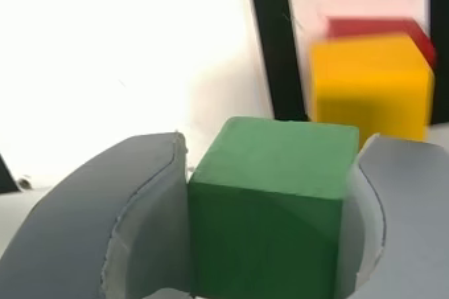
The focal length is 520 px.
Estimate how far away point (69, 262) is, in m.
0.083
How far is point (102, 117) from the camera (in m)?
0.297
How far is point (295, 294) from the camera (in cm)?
12.0
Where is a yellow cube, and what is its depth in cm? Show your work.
Position in the image: (373, 82)
Edge pixels: (312, 92), (433, 88)
Size in pixels = sqrt((433 - 312)**2 + (92 - 88)**2) = 121 px
True size ~ 4.1 cm
Depth = focal length * true size / size in pixels = 520 * 4.1 / 121 = 17.6 cm
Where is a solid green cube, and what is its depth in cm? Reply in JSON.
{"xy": [244, 197], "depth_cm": 11.4}
